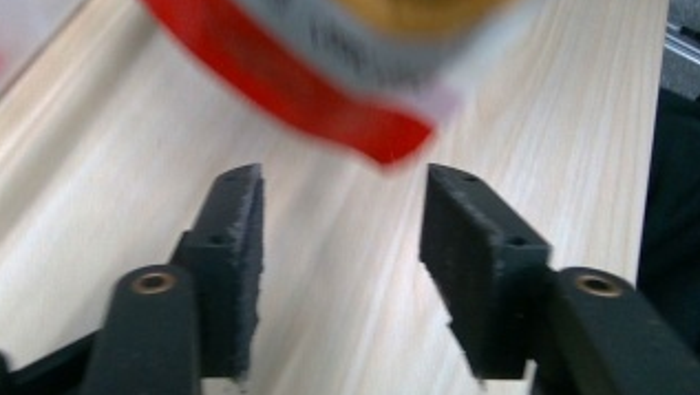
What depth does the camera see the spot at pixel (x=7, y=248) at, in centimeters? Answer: 13.1 centimeters.
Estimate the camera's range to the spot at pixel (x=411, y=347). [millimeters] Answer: 152 millimeters from the camera.
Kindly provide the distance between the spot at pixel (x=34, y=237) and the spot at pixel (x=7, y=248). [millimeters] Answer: I'd say 8 millimeters.
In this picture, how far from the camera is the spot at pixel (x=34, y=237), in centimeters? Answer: 13.4 centimeters.
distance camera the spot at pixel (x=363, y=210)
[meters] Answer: It's 0.165 meters away.
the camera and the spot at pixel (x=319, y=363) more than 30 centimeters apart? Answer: Nope
